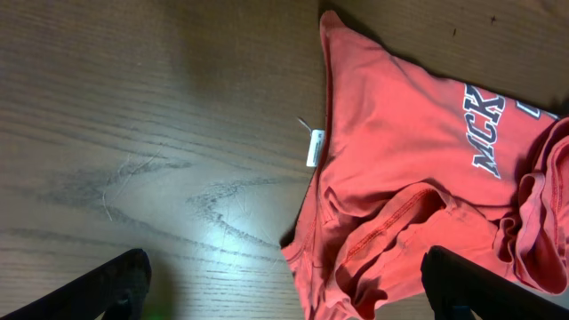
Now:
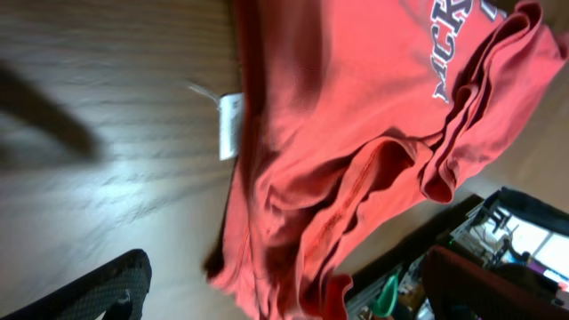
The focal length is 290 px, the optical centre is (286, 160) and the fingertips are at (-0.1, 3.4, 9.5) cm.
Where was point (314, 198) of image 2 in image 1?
[362, 211]
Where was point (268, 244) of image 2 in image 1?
[325, 236]
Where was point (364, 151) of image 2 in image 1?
[407, 191]
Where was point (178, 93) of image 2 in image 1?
[291, 122]
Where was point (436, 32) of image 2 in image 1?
[471, 118]
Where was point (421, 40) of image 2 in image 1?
[448, 119]
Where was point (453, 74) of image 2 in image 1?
[507, 157]
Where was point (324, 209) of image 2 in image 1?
[368, 221]
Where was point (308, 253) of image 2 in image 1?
[352, 252]
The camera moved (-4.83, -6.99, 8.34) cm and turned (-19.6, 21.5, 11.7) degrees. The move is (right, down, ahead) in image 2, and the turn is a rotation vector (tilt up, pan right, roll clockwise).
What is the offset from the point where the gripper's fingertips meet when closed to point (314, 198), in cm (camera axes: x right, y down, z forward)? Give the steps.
Match in image 1: (362, 211)
Lens distortion: small
With the camera's turn undone = (362, 211) rotated by (19.6, -21.5, -11.7) degrees = (249, 105)
Parallax in y = 105 - 198 = -93 px
Pixels from centre = 105 - 160 = -55 px
Depth = (focal length * move down - pixels from centre * move ahead) / parallax = (290 * (-6.99) - (-55) * 8.34) / (-93) = (-2027.1 - (-458.7)) / (-93) = -1568.4 / (-93) = 16.9 cm
Right of the camera = (x - centre x) * depth / focal length = (314 - 286) * 16.9 / 290 = 1.6 cm
Down from the camera = (y - centre y) * depth / focal length = (198 - 160) * 16.9 / 290 = 2.2 cm
From the fingertips = (right, down, depth) - fingertips = (1.6, 2.2, 16.9) - (-0.1, 3.4, 9.5) = (1.7, -1.2, 7.4) cm
Is that point where the fingertips would close? no
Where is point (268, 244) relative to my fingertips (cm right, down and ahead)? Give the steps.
Match in image 1: (325, 236)
Lens distortion: small
With the camera's turn undone = (325, 236) rotated by (19.6, -21.5, -11.7) degrees = (219, 137)
Parallax in y = 137 - 244 = -107 px
Pixels from centre = 137 - 160 = -23 px
Depth = (focal length * move down - pixels from centre * move ahead) / parallax = (290 * (-6.99) - (-23) * 8.34) / (-107) = (-2027.1 - (-191.82)) / (-107) = -1835.28 / (-107) = 17.2 cm
Right of the camera = (x - centre x) * depth / focal length = (268 - 286) * 17.2 / 290 = -1.1 cm
Down from the camera = (y - centre y) * depth / focal length = (244 - 160) * 17.2 / 290 = 5.0 cm
From the fingertips = (right, down, depth) - fingertips = (-1.1, 5.0, 17.2) - (-0.1, 3.4, 9.5) = (-1.0, 1.6, 7.7) cm
Is that point where the fingertips would close? no
